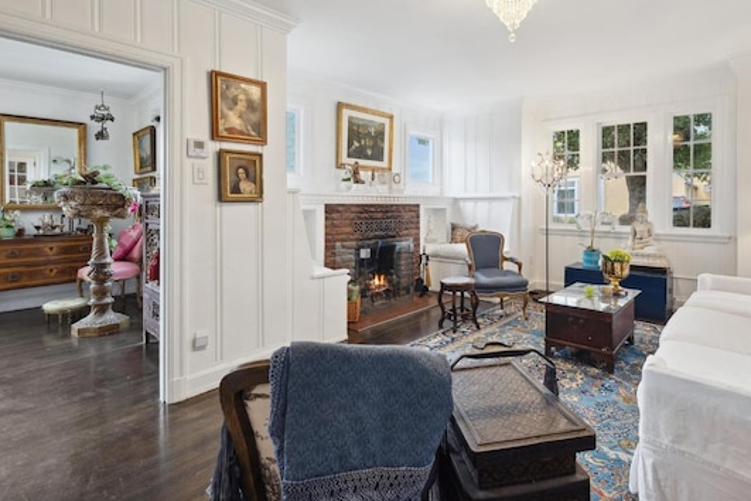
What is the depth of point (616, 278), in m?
3.337
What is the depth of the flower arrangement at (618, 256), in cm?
330.7
